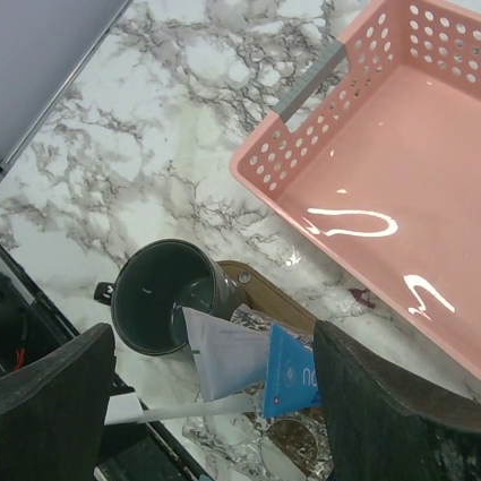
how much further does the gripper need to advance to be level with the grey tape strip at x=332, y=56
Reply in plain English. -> 29.6 cm more.
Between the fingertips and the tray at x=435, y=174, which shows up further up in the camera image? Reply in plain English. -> In the camera image, the tray at x=435, y=174 appears further up.
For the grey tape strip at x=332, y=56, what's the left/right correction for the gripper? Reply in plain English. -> 9.2 cm to the right, roughly.
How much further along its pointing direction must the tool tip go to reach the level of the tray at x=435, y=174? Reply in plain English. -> Roughly 23.6 cm ahead of the tips.
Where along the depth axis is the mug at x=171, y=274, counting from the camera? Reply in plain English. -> Looks like 38.7 cm.
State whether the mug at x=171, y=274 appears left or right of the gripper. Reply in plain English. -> My answer: left.
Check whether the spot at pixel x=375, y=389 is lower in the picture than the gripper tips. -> Yep.
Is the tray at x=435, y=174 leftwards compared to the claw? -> Nope.
